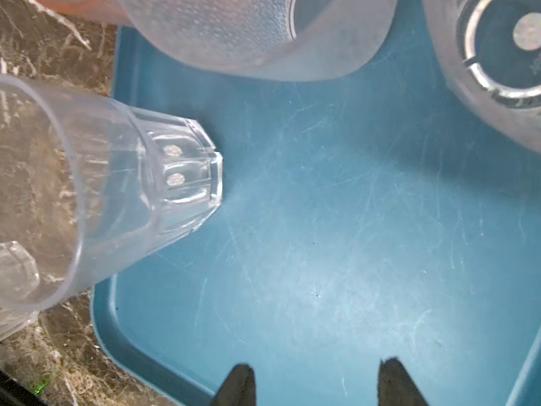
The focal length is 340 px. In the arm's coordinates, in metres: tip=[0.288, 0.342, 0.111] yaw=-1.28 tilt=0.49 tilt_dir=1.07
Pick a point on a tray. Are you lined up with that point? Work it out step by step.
Tray: pixel (394, 234)
Going straight down, the gripper lands at: (375, 265)
Error right in the picture ≈ 0.010 m
Error up in the picture ≈ 0.016 m
Picture right, in the arm's axes = (cos(yaw), sin(yaw)) = (cos(-1.28), sin(-1.28)) = (0.287, -0.958)
Picture up, in the arm's axes = (-sin(yaw), cos(yaw)) = (0.958, 0.287)
Move = error right × picture right + error up × picture up = 0.010 × (0.287, -0.958) + 0.016 × (0.958, 0.287) = (0.018, -0.005) m
Target = tip + move = (0.288, 0.342) + (0.018, -0.005) = (0.306, 0.337) m
Length of the move = √(0.018² + (-0.005)²) = 0.019 m
Lined up (within 0.02 m)? 0.019 < 0.02, so yes
